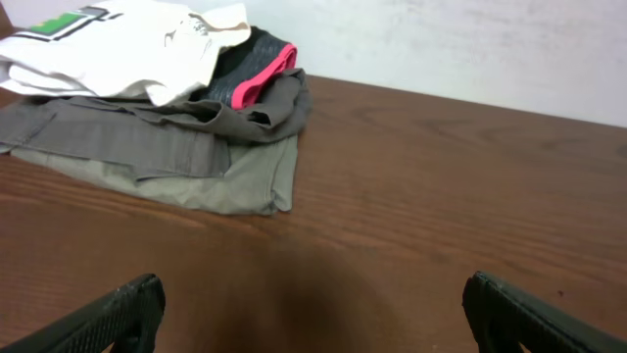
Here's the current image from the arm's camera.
Robot, is the cloth located at (122,48) under 50 centimeters from your finger tips? Yes or no?
Answer:
yes
